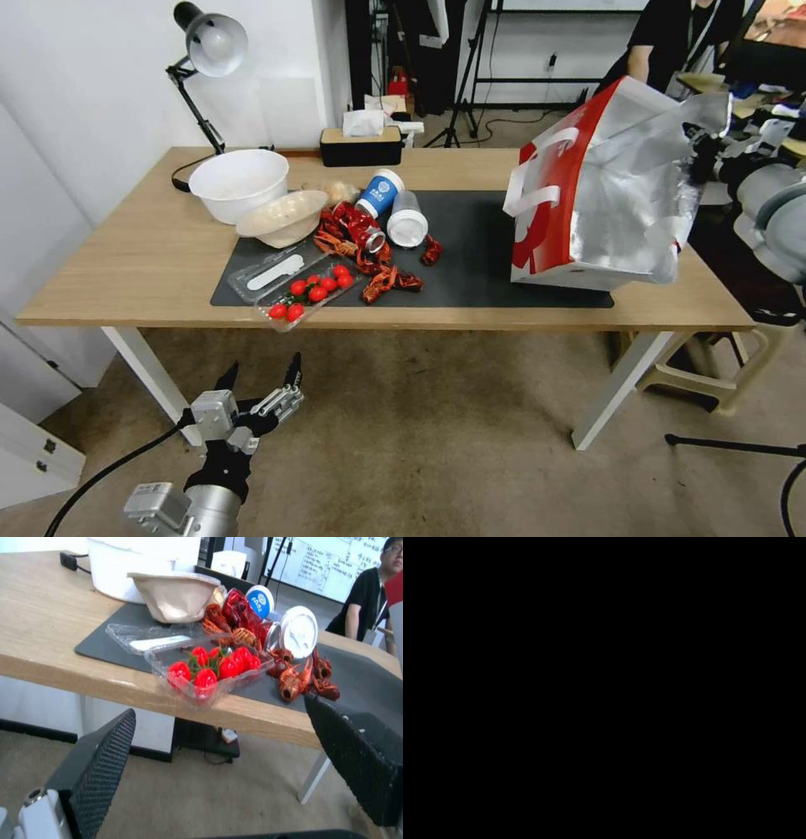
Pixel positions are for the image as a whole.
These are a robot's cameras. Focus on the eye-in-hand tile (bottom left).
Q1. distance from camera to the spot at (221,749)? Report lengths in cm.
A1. I'd estimate 123.2 cm.

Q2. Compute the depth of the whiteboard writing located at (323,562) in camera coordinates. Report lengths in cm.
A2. Close to 233.7 cm.

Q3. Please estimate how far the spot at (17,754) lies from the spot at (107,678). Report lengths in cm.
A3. Roughly 108.3 cm in a straight line.

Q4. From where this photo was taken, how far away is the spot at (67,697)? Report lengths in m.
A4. I'd estimate 0.989 m.

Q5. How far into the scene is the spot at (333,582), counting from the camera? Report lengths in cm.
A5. The camera is 241.7 cm from the spot at (333,582).

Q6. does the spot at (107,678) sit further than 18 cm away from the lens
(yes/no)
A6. Yes

